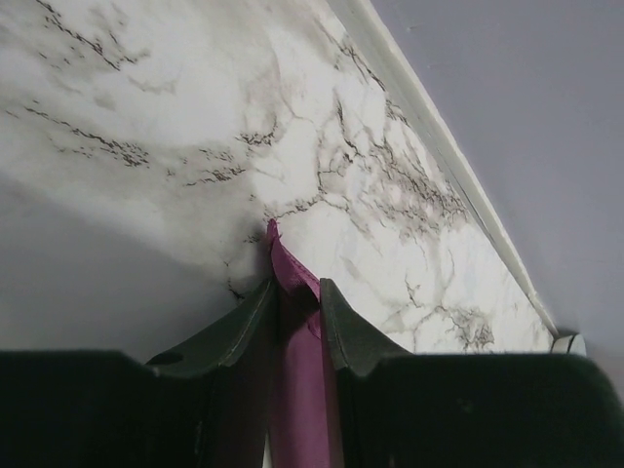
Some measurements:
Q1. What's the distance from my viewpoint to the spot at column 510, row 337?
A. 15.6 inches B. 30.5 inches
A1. A

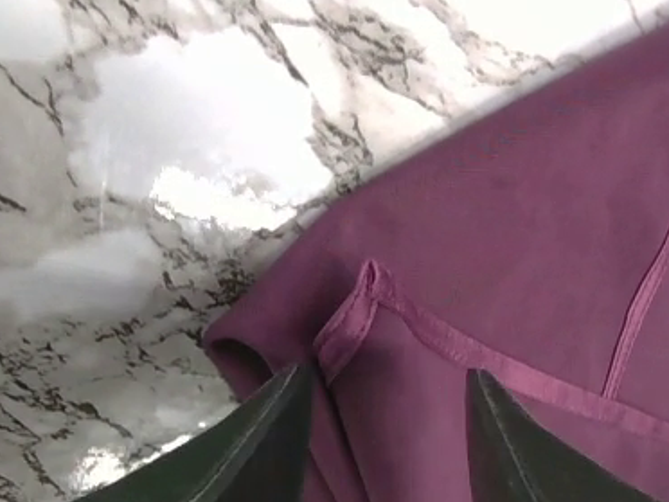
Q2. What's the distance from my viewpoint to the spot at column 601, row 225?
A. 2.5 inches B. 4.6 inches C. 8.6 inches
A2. C

